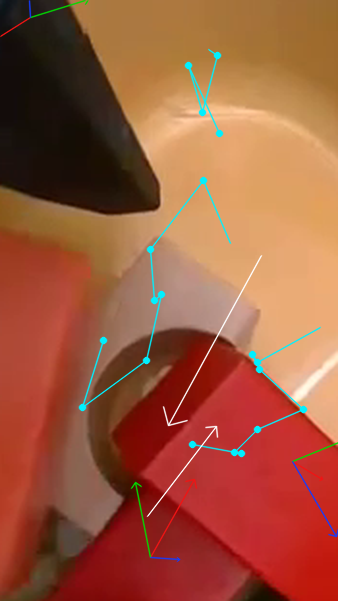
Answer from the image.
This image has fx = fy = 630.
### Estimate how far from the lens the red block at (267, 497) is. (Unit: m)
Approx. 0.11m

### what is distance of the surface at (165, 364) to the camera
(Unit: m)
Approx. 0.14m

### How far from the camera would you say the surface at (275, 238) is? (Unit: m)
Approx. 0.16m

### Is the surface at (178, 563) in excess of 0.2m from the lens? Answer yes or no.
No

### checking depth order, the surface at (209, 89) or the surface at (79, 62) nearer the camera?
The surface at (79, 62)

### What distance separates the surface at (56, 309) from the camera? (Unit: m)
Approx. 0.12m

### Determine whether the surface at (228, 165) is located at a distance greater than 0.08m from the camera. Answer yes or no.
Yes

